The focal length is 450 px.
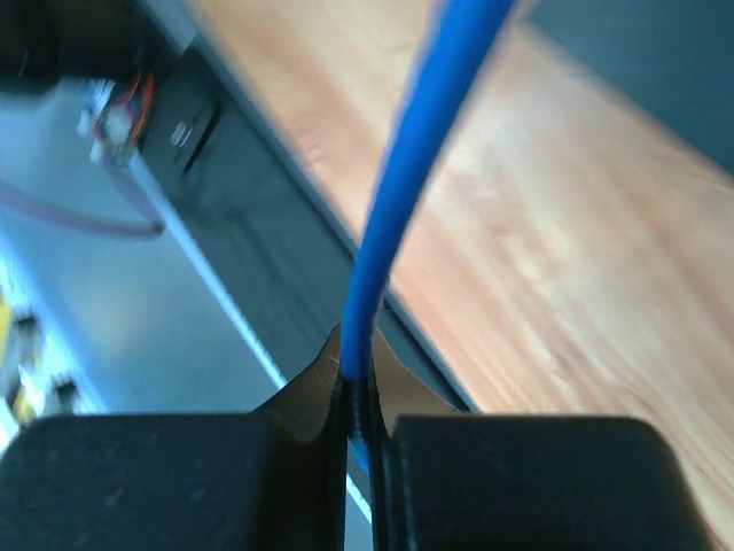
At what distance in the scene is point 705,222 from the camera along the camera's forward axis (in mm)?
169

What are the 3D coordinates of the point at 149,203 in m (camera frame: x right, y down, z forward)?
(-0.184, -0.060, 0.383)

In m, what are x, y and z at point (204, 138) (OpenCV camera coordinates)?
(-0.112, -0.097, 0.316)

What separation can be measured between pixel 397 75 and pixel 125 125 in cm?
25.5

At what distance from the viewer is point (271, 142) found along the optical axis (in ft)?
0.934

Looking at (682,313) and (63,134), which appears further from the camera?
(63,134)

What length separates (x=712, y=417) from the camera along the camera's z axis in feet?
0.613

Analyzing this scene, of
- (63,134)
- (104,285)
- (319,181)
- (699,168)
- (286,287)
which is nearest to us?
(699,168)

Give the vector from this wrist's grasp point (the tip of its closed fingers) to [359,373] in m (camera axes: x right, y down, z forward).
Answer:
(0.001, 0.001, -0.054)

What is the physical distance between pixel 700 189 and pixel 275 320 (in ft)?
0.850

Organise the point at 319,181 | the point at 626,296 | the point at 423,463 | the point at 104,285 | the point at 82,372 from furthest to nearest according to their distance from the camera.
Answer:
the point at 82,372
the point at 104,285
the point at 319,181
the point at 626,296
the point at 423,463

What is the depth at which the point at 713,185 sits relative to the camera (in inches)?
6.49

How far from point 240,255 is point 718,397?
0.945 ft

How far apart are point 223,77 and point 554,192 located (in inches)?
8.75

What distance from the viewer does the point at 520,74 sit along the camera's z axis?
19.2 centimetres

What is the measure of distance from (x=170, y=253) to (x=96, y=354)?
264 millimetres

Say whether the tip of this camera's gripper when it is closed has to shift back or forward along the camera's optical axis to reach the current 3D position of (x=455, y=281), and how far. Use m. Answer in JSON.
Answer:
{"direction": "forward", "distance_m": 0.090}

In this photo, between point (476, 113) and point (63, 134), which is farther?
point (63, 134)

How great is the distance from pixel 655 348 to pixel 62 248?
0.592 m

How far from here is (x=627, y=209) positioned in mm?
183

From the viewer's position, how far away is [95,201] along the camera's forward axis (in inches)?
17.30

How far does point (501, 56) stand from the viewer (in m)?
0.194

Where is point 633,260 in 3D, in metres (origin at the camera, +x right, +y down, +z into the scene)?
(0.116, -0.006, 0.188)

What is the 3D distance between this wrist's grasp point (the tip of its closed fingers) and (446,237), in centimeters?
10.5

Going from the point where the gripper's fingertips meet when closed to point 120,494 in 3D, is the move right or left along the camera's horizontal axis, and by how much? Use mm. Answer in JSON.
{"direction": "left", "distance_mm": 16}

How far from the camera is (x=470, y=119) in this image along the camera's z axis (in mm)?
210

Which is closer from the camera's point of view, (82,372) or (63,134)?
(63,134)
